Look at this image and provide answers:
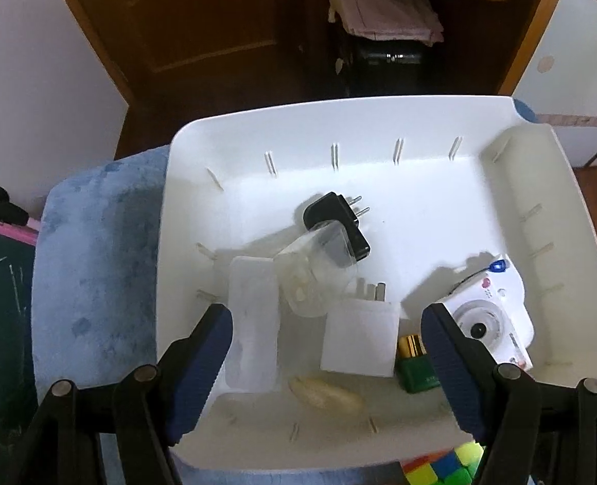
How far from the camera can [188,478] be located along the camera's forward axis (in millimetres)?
209

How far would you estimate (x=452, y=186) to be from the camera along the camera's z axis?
27.1 cm

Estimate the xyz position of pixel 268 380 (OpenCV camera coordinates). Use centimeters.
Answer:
(-2.2, 9.5, 20.2)

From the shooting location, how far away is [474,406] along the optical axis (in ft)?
0.212

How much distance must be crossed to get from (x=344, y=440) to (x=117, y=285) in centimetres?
24.5

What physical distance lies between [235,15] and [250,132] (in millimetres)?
992

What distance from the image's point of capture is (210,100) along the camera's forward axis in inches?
47.52

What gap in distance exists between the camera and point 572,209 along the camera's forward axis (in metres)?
0.178

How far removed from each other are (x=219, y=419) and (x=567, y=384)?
0.869 feet

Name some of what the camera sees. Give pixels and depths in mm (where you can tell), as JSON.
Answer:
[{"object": "white square lid", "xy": [358, 337], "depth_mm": 212}, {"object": "white bin", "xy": [574, 212], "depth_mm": 175}, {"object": "clear cup", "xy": [314, 277]}, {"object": "black plug adapter", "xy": [326, 209], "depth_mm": 253}, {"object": "translucent box", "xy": [253, 325], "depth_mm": 203}]

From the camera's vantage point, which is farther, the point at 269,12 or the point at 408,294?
the point at 269,12

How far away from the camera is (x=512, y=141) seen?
239 mm

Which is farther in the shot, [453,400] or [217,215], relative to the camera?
[217,215]

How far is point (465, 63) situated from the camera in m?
0.621

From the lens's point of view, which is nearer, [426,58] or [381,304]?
[381,304]

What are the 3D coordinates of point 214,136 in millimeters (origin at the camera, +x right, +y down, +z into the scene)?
(-67, -83, 235)

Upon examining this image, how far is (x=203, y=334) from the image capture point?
0.095 metres

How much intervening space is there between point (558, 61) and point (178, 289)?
836 mm
